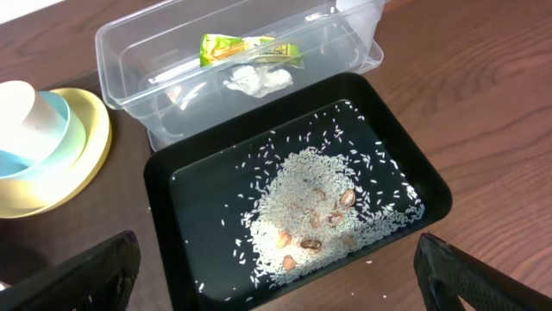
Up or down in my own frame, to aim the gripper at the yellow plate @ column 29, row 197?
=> down
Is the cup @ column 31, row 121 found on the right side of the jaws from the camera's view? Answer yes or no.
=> no
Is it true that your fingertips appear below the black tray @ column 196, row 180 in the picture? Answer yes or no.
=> yes
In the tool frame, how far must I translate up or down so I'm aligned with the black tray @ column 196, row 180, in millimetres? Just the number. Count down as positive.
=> 93
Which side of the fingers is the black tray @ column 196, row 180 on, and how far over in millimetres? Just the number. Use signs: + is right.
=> -92
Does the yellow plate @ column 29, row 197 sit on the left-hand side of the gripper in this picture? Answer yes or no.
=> yes
